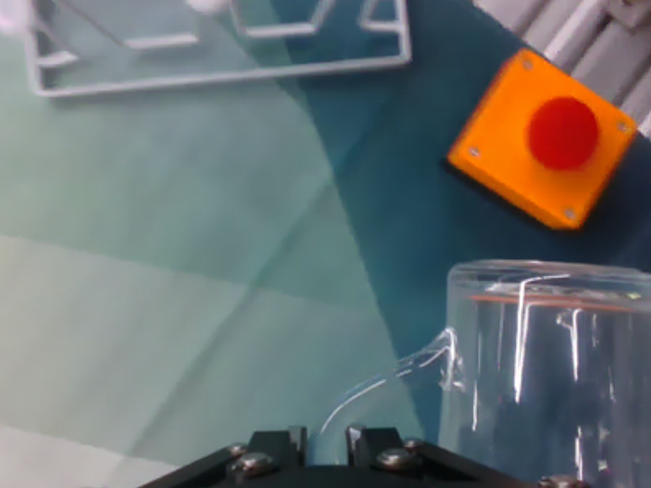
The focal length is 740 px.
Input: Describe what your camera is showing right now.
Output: My gripper is at the handle of a clear cup on a surface in shades of green and blue, with an orange box with a round red button and a white wire-like frame farther away.
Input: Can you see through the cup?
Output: Yes, it's transparent.
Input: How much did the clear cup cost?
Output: I can't tell its price from a photo.
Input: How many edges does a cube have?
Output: A cube has twelve edges.
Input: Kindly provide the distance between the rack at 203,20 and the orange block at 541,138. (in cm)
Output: ~23.4 cm.
